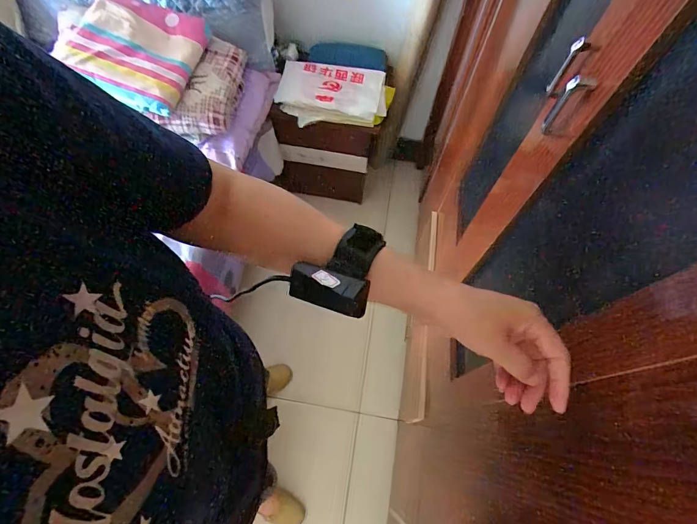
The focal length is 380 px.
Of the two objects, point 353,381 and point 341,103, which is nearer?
point 341,103

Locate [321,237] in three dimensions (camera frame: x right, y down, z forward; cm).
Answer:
(-2.5, -2.3, 35.7)

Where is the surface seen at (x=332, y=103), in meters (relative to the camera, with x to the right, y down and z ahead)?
(-0.050, -0.490, 1.168)

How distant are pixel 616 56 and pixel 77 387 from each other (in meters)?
0.541

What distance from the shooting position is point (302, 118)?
118.2 cm

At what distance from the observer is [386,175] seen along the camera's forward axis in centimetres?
150.7

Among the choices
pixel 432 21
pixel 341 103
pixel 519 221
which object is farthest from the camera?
pixel 432 21

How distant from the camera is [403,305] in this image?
1.128 feet

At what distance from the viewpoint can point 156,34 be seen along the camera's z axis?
946 mm

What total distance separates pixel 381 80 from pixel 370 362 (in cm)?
93.1

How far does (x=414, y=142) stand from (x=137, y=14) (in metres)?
0.974

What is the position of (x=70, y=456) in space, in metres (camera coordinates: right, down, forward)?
(-0.137, 0.095, 0.185)

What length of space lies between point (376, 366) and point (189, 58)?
3.531 feet

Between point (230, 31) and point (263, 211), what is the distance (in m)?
0.948

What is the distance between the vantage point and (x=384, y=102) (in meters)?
1.265

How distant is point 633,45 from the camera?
1.242 ft

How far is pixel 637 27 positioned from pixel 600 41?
0.032 m

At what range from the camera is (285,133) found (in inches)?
50.01

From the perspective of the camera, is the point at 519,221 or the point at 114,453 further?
the point at 519,221

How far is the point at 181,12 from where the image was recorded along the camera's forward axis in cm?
102.1

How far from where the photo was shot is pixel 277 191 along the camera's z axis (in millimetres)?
356

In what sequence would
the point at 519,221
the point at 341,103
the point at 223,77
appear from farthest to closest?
the point at 341,103
the point at 223,77
the point at 519,221
